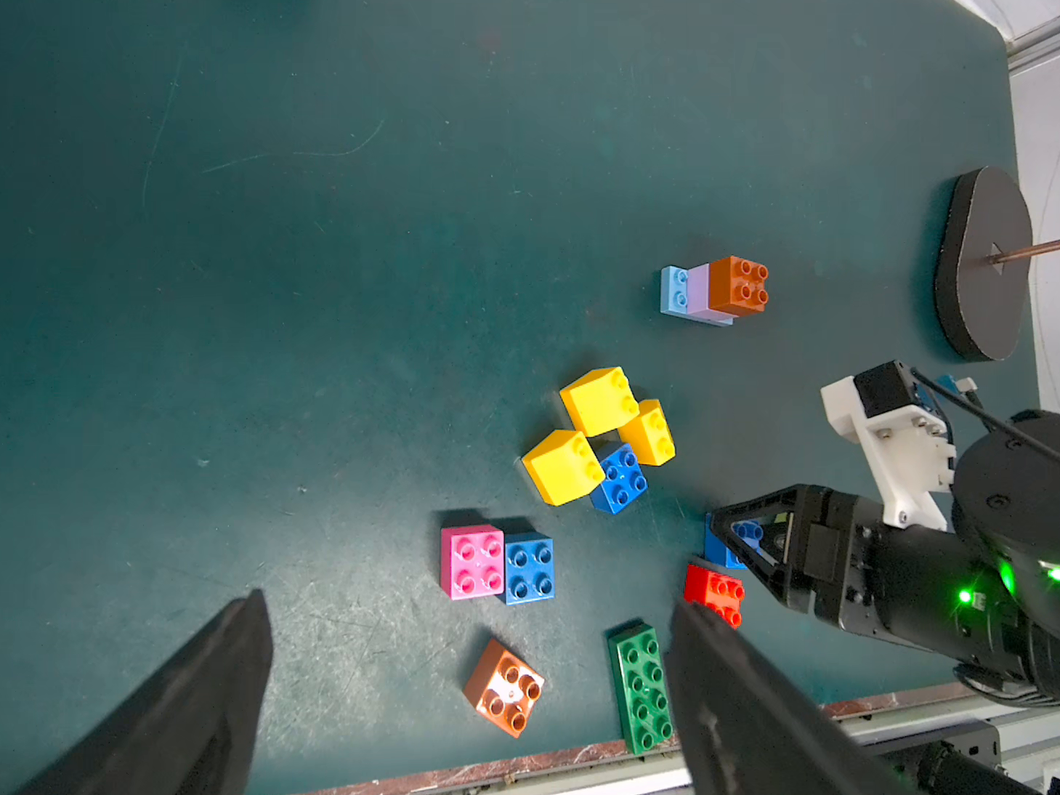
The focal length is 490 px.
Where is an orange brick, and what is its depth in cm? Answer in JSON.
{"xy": [504, 688], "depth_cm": 26.7}
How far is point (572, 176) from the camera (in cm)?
33.6
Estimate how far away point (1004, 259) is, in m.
0.51
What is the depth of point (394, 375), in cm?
27.6
